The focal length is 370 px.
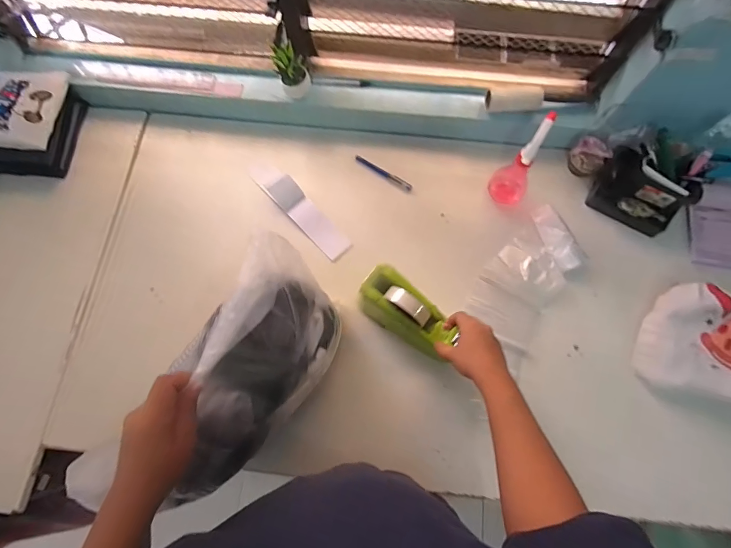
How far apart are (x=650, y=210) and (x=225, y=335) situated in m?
0.79

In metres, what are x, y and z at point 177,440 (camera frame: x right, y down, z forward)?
(-0.180, 0.159, 0.355)

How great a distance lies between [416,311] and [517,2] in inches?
22.78

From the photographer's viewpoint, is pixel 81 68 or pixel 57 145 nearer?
pixel 57 145

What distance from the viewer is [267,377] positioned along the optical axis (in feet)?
1.42

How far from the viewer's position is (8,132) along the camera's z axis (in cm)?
70.5

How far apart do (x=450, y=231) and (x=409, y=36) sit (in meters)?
0.40

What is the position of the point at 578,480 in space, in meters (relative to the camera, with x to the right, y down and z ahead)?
(0.385, 0.374, 0.671)

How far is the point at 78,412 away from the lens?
656 millimetres

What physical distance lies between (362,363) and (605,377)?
0.45 metres

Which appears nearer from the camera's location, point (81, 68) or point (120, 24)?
point (120, 24)

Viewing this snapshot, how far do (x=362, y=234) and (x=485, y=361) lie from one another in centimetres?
35.8

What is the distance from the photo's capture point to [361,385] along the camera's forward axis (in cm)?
68.1

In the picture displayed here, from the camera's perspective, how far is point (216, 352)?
38.2cm

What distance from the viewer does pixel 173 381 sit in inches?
13.96

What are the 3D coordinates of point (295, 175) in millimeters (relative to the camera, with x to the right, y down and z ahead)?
(-151, -212, 802)

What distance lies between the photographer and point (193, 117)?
817mm

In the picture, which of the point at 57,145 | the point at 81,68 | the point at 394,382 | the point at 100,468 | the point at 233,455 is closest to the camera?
the point at 100,468

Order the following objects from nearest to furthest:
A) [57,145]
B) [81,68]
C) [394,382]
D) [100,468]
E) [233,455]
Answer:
[100,468] → [233,455] → [394,382] → [57,145] → [81,68]

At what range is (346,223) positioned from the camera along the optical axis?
751mm

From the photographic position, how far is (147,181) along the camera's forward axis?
0.80 meters

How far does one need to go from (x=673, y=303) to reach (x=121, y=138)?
3.714 feet

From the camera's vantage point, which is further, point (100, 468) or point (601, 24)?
point (601, 24)
